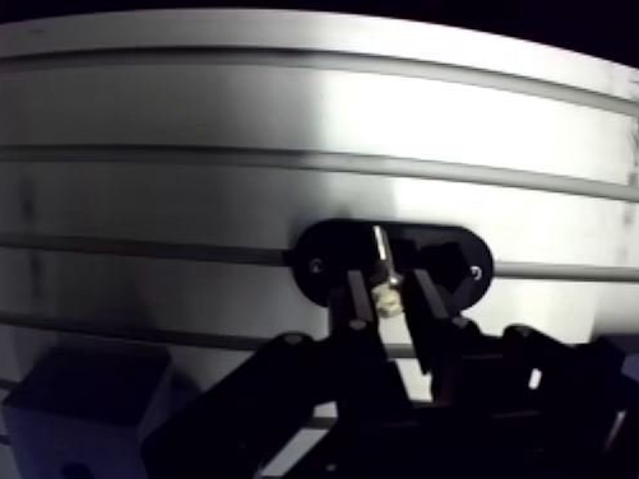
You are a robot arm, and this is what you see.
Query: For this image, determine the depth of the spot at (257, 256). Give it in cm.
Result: About 25.5 centimetres.
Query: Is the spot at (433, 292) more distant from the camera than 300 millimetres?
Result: no
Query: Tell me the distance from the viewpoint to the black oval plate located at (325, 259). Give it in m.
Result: That's 0.238 metres.
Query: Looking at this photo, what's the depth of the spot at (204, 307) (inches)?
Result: 10.0 inches, roughly.
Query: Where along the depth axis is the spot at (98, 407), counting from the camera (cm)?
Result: About 20.5 centimetres.
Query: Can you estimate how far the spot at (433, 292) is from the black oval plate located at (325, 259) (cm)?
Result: About 8.6 centimetres, straight-line.
